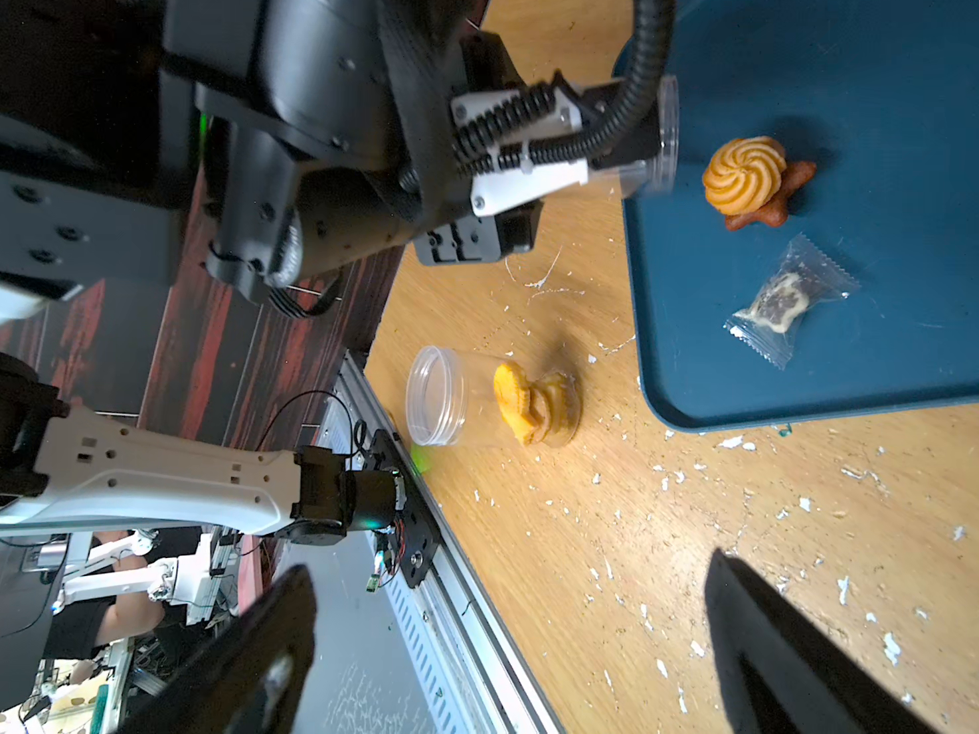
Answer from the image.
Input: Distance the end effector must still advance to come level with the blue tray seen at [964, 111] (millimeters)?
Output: 169mm along the approach axis.
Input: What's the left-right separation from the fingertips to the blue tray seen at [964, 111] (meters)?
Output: 0.214m right or so.
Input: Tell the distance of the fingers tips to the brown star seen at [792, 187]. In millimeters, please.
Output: 252mm in a straight line.
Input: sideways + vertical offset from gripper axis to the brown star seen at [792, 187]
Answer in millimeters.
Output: You'd move 156mm right and 44mm up.
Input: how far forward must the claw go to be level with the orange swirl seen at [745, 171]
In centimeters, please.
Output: Approximately 18.6cm.
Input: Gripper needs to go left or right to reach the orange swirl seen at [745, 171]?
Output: Easy: right.
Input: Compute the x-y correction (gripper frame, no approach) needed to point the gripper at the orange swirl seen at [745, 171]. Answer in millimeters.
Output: The gripper should go 125mm right and 53mm up.
